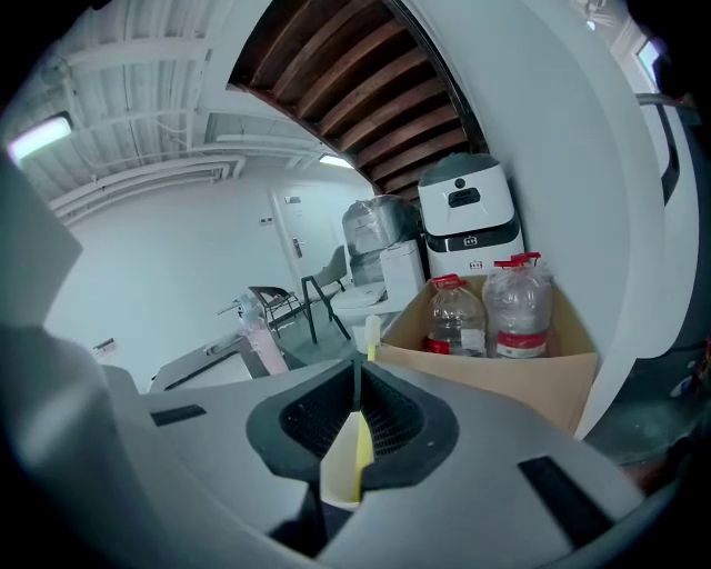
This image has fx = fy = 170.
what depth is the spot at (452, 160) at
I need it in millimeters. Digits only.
684
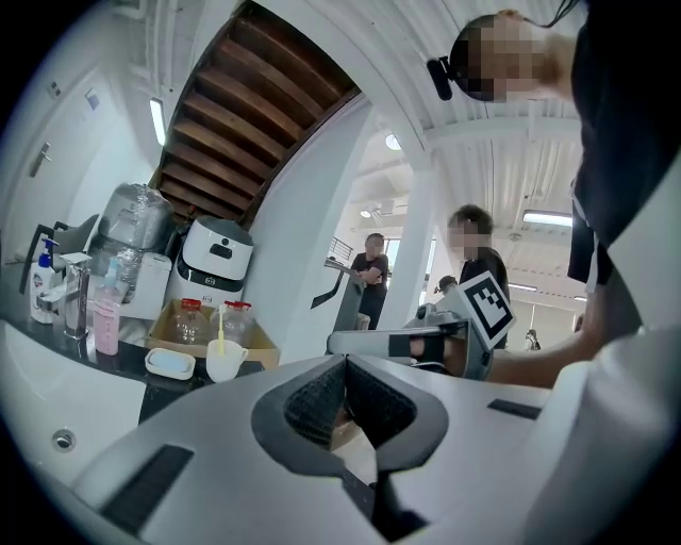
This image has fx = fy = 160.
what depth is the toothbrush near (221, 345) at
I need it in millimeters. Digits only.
301
